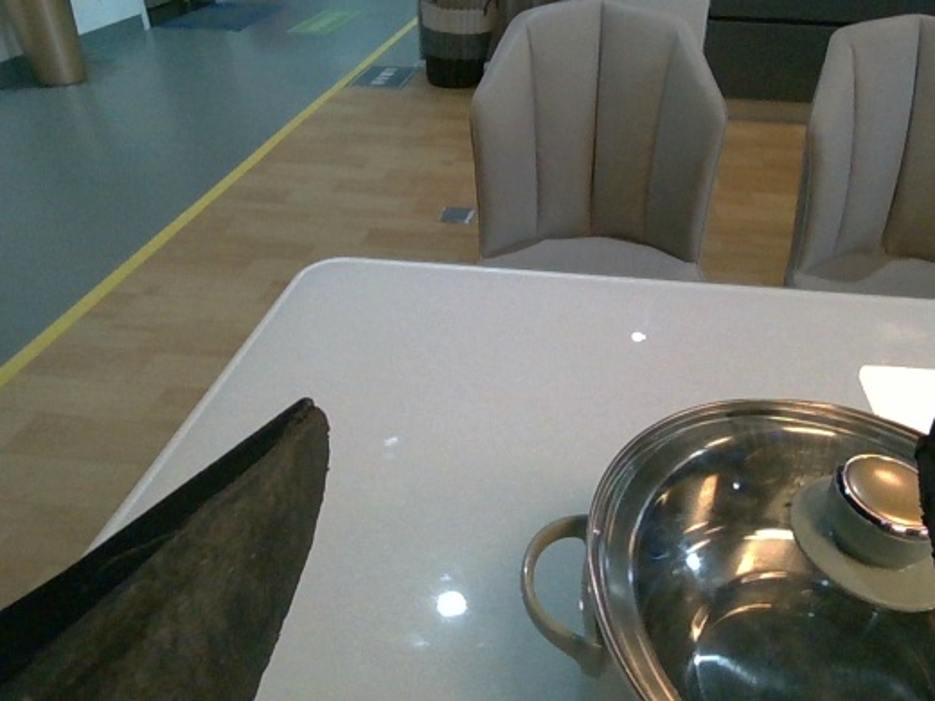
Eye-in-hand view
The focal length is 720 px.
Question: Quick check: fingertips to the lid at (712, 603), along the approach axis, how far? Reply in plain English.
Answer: The remaining forward travel before the fingers are even with the lid at (712, 603) is 7.0 in.

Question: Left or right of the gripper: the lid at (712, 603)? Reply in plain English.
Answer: From the hand's current position, the lid at (712, 603) is to the right.

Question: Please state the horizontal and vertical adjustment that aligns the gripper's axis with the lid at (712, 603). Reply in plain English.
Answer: In the gripper's own frame, pointing the fingers straight at the lid at (712, 603) calls for a shift of 3.2 in to the right and 11.3 in down.

